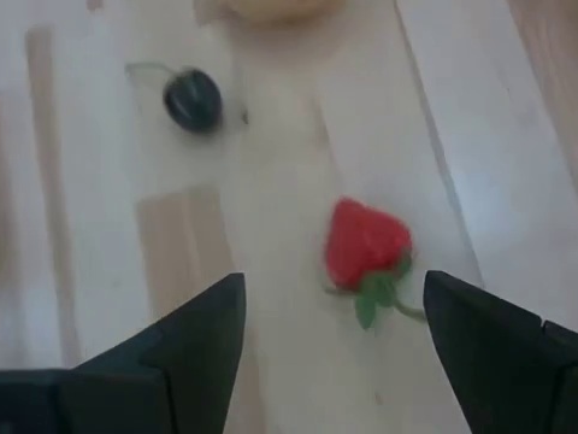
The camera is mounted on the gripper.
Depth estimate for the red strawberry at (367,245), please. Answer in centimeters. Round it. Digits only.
13
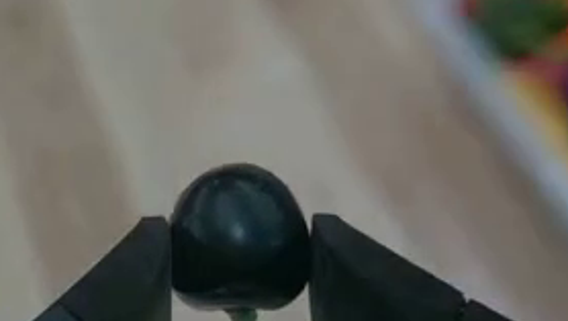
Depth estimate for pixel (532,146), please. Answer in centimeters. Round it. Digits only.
20
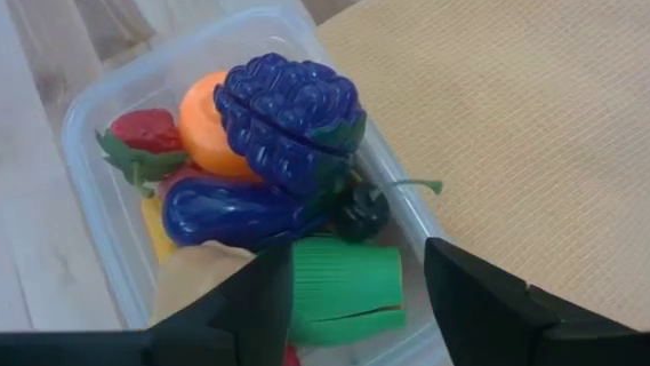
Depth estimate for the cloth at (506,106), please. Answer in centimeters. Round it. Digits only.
18
